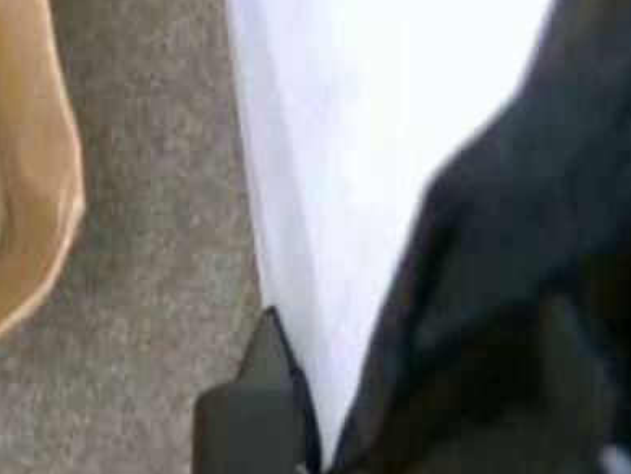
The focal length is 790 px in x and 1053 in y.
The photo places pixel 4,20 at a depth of 22.5 centimetres.
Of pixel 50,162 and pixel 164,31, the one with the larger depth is pixel 164,31.
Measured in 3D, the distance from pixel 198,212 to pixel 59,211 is 9.4 centimetres.
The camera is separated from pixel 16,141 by 23.2 centimetres.
